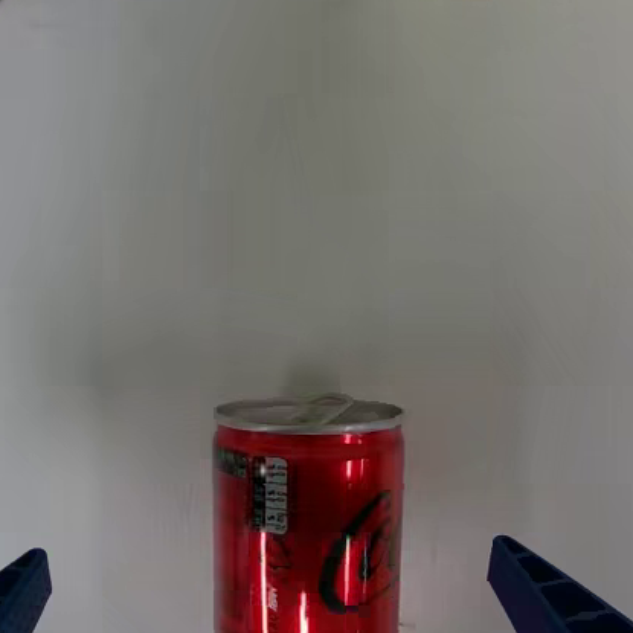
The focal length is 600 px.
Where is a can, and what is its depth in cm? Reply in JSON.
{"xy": [307, 600], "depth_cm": 14.3}
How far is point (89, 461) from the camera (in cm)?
20.2
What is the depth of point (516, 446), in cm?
18.3
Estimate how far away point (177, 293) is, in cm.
19.2
